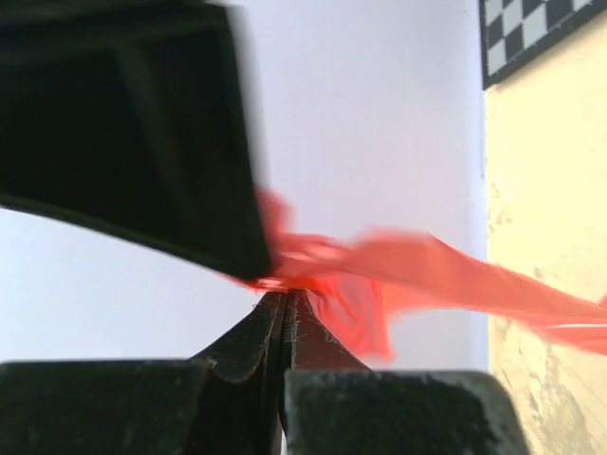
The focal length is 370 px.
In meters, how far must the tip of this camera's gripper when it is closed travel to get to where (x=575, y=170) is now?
0.407

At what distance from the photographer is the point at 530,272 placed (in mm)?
476

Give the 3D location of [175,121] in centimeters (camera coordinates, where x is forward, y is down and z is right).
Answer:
(9.2, -2.7, -3.3)

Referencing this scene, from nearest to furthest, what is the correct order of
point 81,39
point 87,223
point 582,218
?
point 81,39, point 87,223, point 582,218

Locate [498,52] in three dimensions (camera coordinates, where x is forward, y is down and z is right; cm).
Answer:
(49.9, -24.3, 25.7)

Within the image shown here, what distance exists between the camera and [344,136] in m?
0.581

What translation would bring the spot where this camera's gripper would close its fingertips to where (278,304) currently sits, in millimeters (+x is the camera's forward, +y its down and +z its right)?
(-31, -1, -2)

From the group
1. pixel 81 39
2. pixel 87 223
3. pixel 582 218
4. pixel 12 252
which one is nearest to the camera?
pixel 81 39

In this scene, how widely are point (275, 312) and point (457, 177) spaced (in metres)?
0.563

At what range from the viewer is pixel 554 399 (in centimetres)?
44.0

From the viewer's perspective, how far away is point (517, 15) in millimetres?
459

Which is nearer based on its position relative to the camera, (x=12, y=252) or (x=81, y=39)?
(x=81, y=39)

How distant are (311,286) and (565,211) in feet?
1.324

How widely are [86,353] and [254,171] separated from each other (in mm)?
560

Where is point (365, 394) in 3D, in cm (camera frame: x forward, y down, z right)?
(3.2, 1.4, 0.5)

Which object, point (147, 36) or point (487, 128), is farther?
point (487, 128)

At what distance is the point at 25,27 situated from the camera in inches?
2.51

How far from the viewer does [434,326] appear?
1.974 feet

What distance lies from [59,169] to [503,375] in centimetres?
61.1

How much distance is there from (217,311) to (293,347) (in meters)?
0.502

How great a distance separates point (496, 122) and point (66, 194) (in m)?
0.581

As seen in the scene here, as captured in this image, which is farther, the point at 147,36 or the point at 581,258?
the point at 581,258

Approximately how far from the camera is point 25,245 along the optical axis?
1.706ft

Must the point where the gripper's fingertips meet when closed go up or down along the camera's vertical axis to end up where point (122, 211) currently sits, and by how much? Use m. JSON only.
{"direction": "up", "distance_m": 0.029}

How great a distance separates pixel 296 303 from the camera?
0.119 m

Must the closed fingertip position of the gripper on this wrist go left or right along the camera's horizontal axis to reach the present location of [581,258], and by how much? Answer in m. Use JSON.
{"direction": "right", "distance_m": 0.305}

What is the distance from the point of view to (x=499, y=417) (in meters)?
0.032
